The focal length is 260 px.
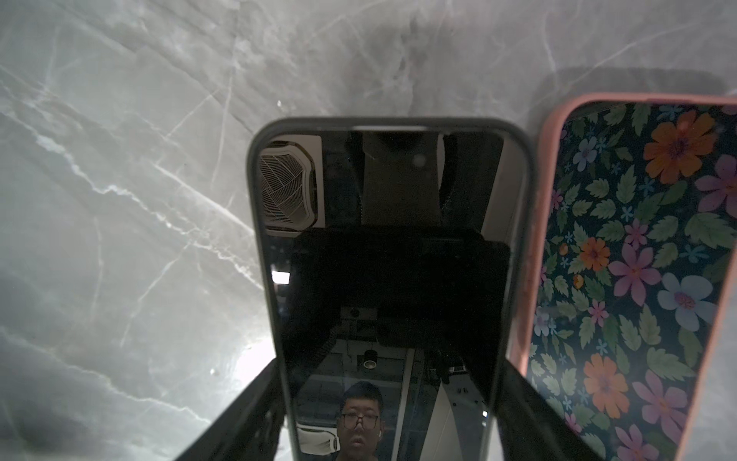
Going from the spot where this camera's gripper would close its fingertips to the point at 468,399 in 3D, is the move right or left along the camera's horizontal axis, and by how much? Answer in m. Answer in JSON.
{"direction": "right", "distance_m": 0.030}

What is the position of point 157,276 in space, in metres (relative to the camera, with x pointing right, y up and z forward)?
(-0.103, -0.022, 0.116)

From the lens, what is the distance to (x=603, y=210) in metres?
0.102

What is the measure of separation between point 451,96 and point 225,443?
0.123 metres

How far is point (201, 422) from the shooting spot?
0.418ft

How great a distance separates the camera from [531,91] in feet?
0.339

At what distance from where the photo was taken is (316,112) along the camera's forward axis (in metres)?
0.105

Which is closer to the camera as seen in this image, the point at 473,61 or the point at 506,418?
the point at 506,418

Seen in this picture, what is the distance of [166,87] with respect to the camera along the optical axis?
0.104 metres

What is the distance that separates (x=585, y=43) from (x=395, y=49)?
0.074m

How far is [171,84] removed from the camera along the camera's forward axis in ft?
0.342

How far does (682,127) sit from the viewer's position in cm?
8.6

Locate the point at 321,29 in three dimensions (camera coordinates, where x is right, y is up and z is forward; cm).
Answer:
(-2.5, 7.1, 10.1)

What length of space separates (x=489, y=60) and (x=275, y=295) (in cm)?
11.4

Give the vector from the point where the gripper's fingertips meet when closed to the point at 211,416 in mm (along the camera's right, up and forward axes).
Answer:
(-85, -39, 33)

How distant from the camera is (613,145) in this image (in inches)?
3.91

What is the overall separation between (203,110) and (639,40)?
175mm

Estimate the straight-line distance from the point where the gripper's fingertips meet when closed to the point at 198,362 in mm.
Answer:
93

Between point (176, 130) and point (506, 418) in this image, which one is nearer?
point (506, 418)

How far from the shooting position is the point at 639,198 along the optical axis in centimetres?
9.5

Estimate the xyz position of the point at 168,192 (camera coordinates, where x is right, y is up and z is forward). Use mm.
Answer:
(-94, 13, 111)

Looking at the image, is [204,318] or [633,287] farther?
[204,318]

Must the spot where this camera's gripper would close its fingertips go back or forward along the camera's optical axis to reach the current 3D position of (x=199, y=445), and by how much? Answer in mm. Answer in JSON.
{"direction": "back", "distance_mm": 37}

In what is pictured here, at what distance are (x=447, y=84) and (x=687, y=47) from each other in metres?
0.094
